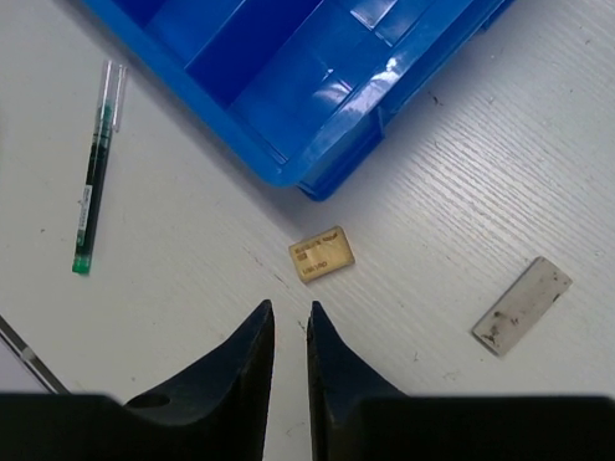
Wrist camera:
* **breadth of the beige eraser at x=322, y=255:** 0.023 m
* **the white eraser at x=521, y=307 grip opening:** 0.021 m
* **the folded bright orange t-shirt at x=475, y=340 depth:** no folded bright orange t-shirt in view
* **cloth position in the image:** not found
